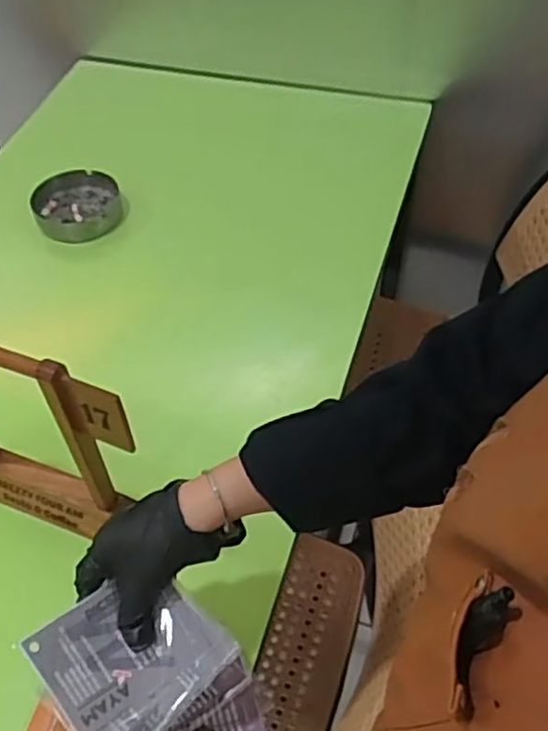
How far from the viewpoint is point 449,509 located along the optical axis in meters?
0.335

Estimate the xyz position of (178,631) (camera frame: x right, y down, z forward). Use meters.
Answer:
(-0.069, 0.191, 0.473)

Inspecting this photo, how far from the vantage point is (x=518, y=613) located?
25.6 cm

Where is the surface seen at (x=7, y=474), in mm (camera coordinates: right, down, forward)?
(-255, 105, 641)

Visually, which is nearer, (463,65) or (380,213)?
(463,65)

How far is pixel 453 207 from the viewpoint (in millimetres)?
1199

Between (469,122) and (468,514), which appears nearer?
(468,514)

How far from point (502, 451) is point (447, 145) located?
927mm

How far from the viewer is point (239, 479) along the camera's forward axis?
465 mm

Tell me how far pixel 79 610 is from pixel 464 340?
32.2cm

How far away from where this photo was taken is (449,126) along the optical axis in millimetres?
1145

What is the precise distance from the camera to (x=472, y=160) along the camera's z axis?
3.847 feet

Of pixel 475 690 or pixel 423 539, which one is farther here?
pixel 423 539

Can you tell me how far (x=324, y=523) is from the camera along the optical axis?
0.481 metres

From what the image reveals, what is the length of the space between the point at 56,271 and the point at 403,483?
79.1 cm

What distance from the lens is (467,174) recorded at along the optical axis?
1.178 m

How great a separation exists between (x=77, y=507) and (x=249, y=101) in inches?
28.18

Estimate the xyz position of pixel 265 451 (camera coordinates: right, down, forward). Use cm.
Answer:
(-0.7, 6.1, 47.3)

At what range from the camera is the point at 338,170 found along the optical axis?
3.893 feet

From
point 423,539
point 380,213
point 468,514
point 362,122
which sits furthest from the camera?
point 380,213

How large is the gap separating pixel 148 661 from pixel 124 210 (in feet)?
2.128

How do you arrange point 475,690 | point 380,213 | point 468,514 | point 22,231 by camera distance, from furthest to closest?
point 380,213
point 22,231
point 468,514
point 475,690

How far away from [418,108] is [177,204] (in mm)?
409
